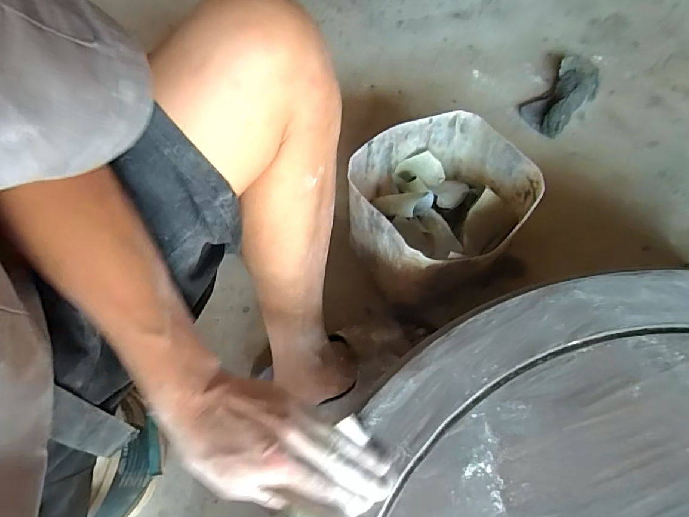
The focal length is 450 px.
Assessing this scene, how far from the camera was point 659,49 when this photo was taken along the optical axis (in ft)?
2.838

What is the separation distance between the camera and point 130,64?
232 millimetres

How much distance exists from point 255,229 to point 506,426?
0.937 feet

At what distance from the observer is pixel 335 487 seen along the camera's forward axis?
35.3 centimetres

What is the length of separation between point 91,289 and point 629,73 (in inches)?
37.43

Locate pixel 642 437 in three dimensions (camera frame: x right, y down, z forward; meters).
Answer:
(0.251, 0.151, 0.379)

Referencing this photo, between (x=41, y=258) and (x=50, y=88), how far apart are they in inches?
5.20

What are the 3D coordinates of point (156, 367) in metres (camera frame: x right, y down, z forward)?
(-0.130, 0.075, 0.312)

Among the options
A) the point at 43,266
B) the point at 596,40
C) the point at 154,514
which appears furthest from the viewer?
the point at 596,40

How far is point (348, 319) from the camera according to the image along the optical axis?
2.247ft

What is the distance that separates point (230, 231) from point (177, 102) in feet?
0.383

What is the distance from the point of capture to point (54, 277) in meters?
0.291

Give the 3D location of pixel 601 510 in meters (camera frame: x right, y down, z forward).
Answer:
(0.204, 0.200, 0.358)

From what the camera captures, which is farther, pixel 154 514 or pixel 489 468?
pixel 154 514

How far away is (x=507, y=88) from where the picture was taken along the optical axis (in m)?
0.860

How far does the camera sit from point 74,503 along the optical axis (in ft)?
1.180

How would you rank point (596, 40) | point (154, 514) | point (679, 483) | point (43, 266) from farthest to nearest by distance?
point (596, 40) → point (154, 514) → point (679, 483) → point (43, 266)

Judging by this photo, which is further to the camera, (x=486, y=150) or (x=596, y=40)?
(x=596, y=40)

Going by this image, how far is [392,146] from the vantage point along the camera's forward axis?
63.3 centimetres

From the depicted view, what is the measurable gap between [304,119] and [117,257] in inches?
7.04

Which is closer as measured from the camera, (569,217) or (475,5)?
(569,217)

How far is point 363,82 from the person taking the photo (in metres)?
0.876

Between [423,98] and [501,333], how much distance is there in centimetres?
55.8
